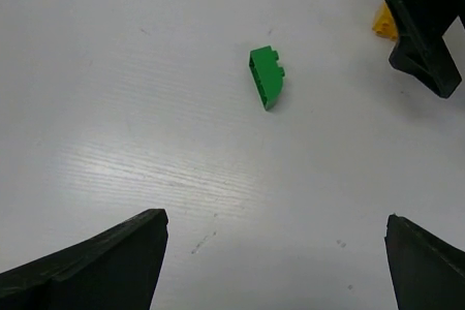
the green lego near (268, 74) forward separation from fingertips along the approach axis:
21 centimetres
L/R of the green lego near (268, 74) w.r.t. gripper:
left
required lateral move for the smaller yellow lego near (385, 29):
right
